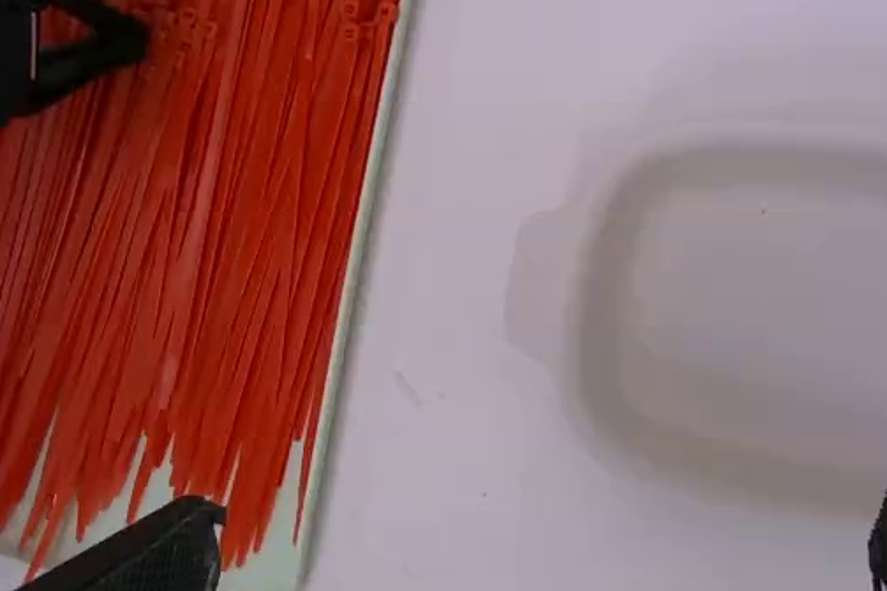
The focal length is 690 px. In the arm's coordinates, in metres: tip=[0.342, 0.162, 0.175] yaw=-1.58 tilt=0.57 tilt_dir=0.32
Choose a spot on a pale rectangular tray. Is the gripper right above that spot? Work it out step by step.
Pale rectangular tray: pixel (263, 586)
Going straight down, the gripper lands at: (651, 396)
Gap right in the image: about -0.187 m
Gap up in the image: about -0.092 m
Image right, in the arm's axes = (cos(yaw), sin(yaw)) = (cos(-1.58), sin(-1.58)) = (-0.009, -1.000)
Image up, in the arm's axes = (-sin(yaw), cos(yaw)) = (1.000, -0.009)
Move = gap right * image right + gap up * image up = -0.187 * (-0.009, -1.000) + (-0.092) * (1.000, -0.009) = (-0.090, 0.188) m
Target = tip + move = (0.342, 0.162) + (-0.090, 0.188) = (0.252, 0.350) m
Distance to move = sqrt((-0.090)^2 + 0.188^2) = 0.208 m
Lined up (within 0.02 m)? 0.208 >= 0.02, so no
